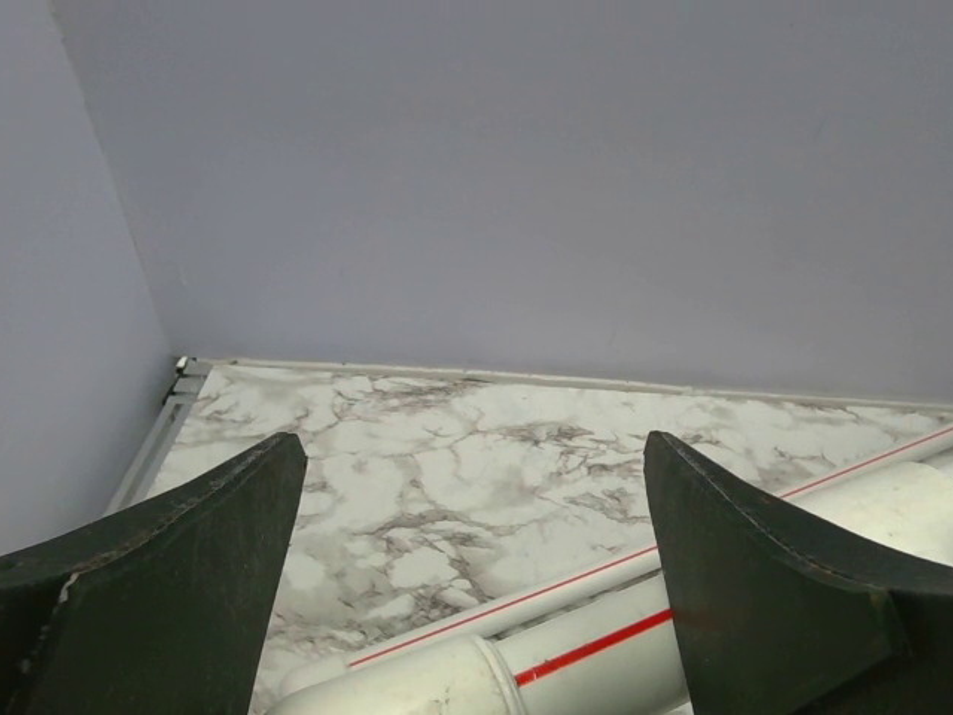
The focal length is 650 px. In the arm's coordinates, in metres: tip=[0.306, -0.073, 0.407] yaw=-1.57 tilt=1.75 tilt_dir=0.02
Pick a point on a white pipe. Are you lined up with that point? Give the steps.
White pipe: pixel (894, 510)
Where the gripper would land if lowered straight down: below the image
Gap right in the image ≈ 0.100 m
Gap up in the image ≈ -0.009 m (measured in the arm's xy plane; from this camera angle, the point appears above the landing spot)
Image right, in the arm's axes = (cos(yaw), sin(yaw)) = (cos(-1.57), sin(-1.57)) = (0.001, -1.000)
Image up, in the arm's axes = (-sin(yaw), cos(yaw)) = (1.000, 0.001)
Move = gap right * image right + gap up * image up = 0.100 * (0.001, -1.000) + (-0.009) * (1.000, 0.001) = (-0.009, -0.100) m
New position = tip + move = (0.306, -0.073) + (-0.009, -0.100) = (0.297, -0.173) m
Length of the move = sqrt((-0.009)^2 + (-0.100)^2) = 0.100 m
Lined up (within 0.02 m)? 0.100 >= 0.02, so no
